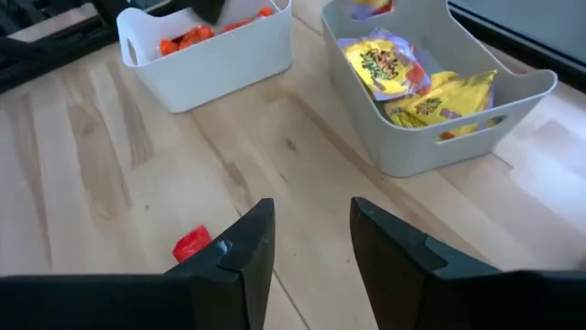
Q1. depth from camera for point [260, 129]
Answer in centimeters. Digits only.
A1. 34.0

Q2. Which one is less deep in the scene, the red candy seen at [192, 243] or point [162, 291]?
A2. point [162, 291]

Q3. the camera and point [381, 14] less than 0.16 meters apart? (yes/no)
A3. No.

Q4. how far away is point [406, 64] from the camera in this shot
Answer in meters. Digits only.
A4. 0.298

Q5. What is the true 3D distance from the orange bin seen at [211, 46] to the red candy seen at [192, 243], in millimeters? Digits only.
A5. 201

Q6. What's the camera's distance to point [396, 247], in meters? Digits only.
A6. 0.075

